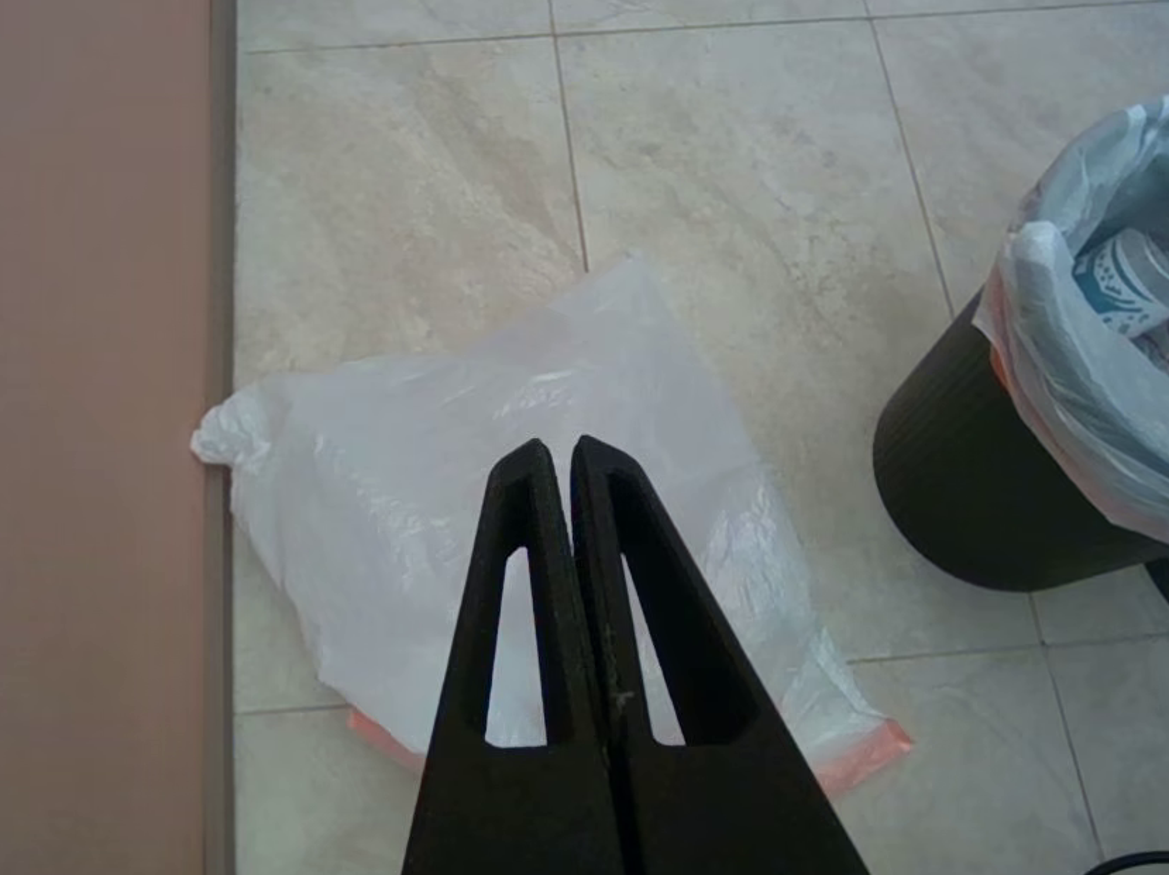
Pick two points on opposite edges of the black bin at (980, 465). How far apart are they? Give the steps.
Physical size ≈ 18.0 cm
Opposite edges: (909, 374), (1071, 581)
Size in the image = √((1071 - 909)² + (581 - 374)²) = 263 px
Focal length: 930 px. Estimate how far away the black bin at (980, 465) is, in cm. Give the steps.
Depth = focal length · physical size / size in the image = 930 · 18.0 / 263 = 63.7 cm
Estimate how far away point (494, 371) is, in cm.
63.7
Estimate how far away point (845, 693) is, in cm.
66.7
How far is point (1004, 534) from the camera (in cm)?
60.3
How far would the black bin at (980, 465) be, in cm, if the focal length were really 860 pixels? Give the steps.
Depth = focal length · physical size / size in the image = 860 · 18.0 / 263 = 58.9 cm
